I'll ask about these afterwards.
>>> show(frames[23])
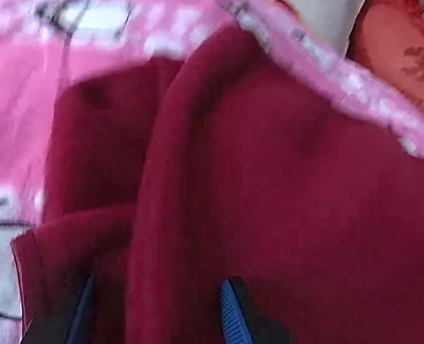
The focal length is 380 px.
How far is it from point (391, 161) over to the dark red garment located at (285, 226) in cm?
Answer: 7.7cm
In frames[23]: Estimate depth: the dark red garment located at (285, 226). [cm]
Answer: 13.3cm
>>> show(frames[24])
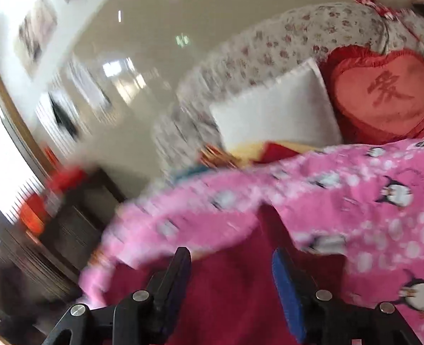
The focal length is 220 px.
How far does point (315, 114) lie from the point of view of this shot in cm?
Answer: 56.3cm
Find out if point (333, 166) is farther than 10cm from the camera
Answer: yep
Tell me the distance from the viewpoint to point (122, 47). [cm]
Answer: 107.5cm
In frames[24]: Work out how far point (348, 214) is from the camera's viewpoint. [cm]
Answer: 22.6cm
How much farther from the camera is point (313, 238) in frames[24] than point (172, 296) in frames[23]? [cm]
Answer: 12.3cm
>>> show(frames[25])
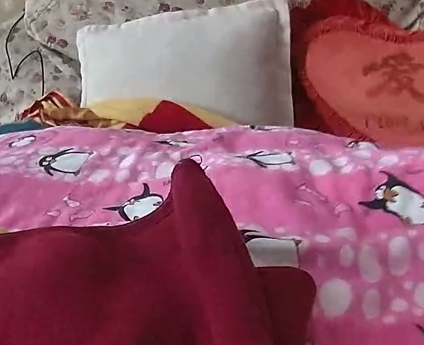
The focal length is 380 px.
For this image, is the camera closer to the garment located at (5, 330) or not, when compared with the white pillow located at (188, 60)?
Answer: yep
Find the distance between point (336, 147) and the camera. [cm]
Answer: 35.4cm
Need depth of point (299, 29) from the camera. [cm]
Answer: 68.5cm
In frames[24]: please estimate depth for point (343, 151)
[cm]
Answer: 36.3cm
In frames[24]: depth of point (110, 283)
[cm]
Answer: 32.0cm
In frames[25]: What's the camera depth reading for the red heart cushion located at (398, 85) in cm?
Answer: 56.9cm
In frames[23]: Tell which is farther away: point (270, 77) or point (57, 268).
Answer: point (270, 77)
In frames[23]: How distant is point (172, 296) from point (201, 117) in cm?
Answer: 6.2cm
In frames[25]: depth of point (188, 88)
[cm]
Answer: 61.0cm
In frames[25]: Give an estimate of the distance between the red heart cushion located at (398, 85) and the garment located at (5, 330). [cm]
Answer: 63.0cm
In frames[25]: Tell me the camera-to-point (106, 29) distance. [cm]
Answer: 71.7cm
